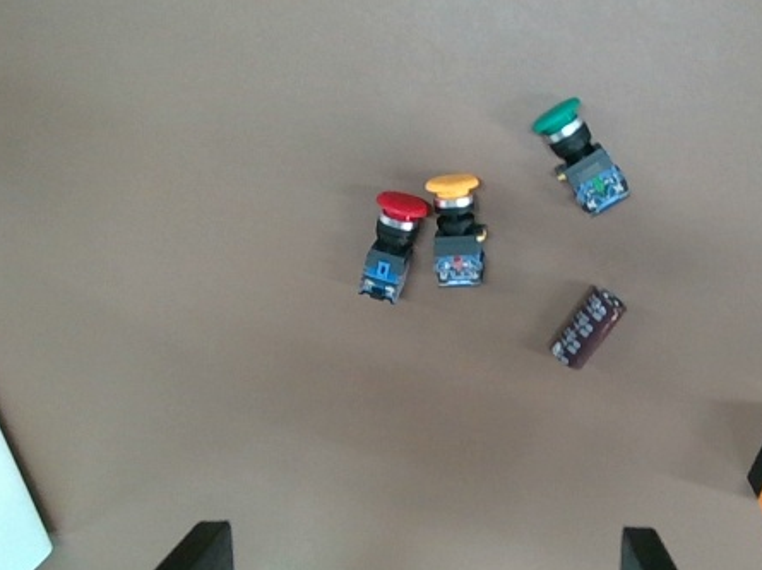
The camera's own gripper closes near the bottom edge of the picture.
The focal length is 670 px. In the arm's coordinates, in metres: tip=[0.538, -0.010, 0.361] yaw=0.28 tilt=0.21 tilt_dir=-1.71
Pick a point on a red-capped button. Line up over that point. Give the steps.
Red-capped button: at (401, 206)
Going straight down, the gripper lands at: (499, 234)
Error right in the picture ~ -0.069 m
Error up in the picture ~ 0.027 m
Picture right, in the arm's axes = (cos(yaw), sin(yaw)) = (cos(0.28), sin(0.28)) = (0.961, 0.276)
Picture up, in the arm's axes = (-sin(yaw), cos(yaw)) = (-0.276, 0.961)
Move = error right * picture right + error up * picture up = -0.069 * (0.961, 0.276) + 0.027 * (-0.276, 0.961) = (-0.074, 0.007) m
Goal = tip + move = (0.538, -0.010) + (-0.074, 0.007) = (0.464, -0.003) m
Length of the move = sqrt((-0.074)**2 + 0.007**2) = 0.074 m
Lined up already (within 0.02 m)? 0.074 >= 0.02, so no
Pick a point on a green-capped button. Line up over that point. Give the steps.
Green-capped button: at (562, 112)
Going straight down, the gripper lands at: (499, 234)
Error right in the picture ~ 0.044 m
Error up in the picture ~ 0.091 m
Picture right, in the arm's axes = (cos(yaw), sin(yaw)) = (cos(0.28), sin(0.28)) = (0.961, 0.276)
Picture up, in the arm's axes = (-sin(yaw), cos(yaw)) = (-0.276, 0.961)
Move = error right * picture right + error up * picture up = 0.044 * (0.961, 0.276) + 0.091 * (-0.276, 0.961) = (0.017, 0.100) m
Goal = tip + move = (0.538, -0.010) + (0.017, 0.100) = (0.555, 0.090) m
Length of the move = sqrt(0.017**2 + 0.100**2) = 0.101 m
Lined up already (within 0.02 m)? 0.101 >= 0.02, so no
